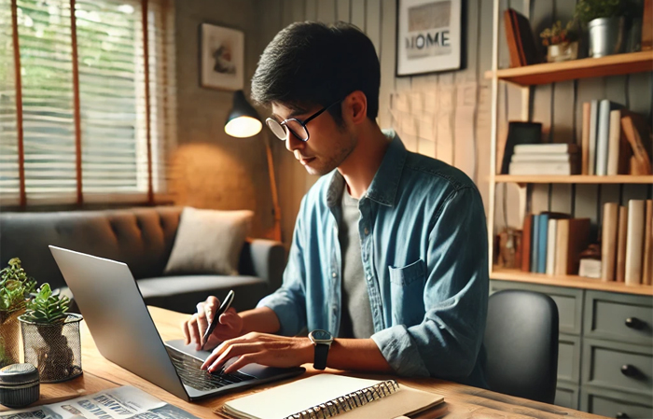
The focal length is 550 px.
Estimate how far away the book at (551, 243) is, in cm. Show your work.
Opposite edges: (552, 218), (550, 274)
Physical size ≈ 25.4 cm
Size in pixels = √((552 − 550)² + (274 − 218)²) = 56 px
Distance from the camera = focal length × physical size / size in pixels = 550 × 25.4 / 56 = 249.5 cm
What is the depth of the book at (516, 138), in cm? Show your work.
Opposite edges: (515, 121), (506, 174)
Physical size ≈ 25.9 cm
Size in pixels = √((515 − 506)² + (174 − 121)²) = 54 px
Distance from the camera = focal length × physical size / size in pixels = 550 × 25.9 / 54 = 263.8 cm
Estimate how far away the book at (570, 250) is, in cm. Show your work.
Opposite edges: (574, 218), (571, 274)
Physical size ≈ 25.1 cm
Size in pixels = √((574 − 571)² + (274 − 218)²) = 56 px
Distance from the camera = focal length × physical size / size in pixels = 550 × 25.1 / 56 = 246.5 cm
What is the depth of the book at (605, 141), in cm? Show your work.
Opposite edges: (613, 101), (596, 174)
Physical size ≈ 32.3 cm
Size in pixels = √((613 − 596)² + (174 − 101)²) = 75 px
Distance from the camera = focal length × physical size / size in pixels = 550 × 32.3 / 75 = 236.9 cm
